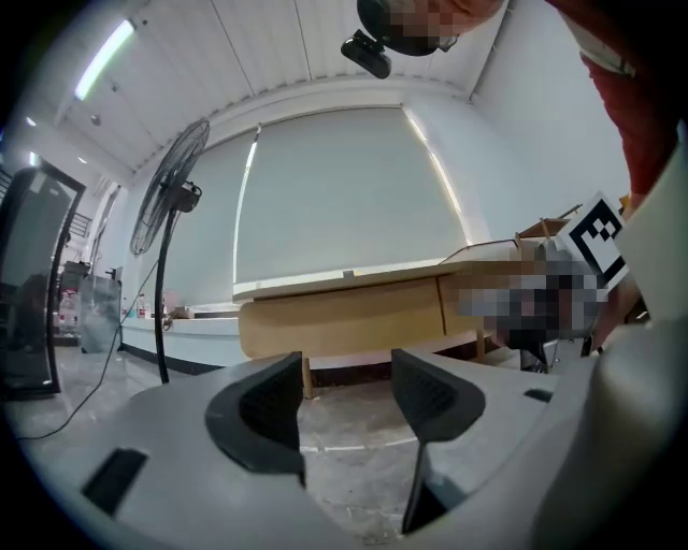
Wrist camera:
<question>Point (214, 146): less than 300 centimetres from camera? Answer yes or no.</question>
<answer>yes</answer>
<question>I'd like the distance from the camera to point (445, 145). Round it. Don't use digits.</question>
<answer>one hundred five centimetres</answer>
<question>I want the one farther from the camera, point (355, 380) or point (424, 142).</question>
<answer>point (424, 142)</answer>
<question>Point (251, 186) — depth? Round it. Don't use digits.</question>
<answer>one hundred twenty-four centimetres</answer>
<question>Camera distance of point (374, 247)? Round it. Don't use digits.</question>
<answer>one hundred five centimetres</answer>
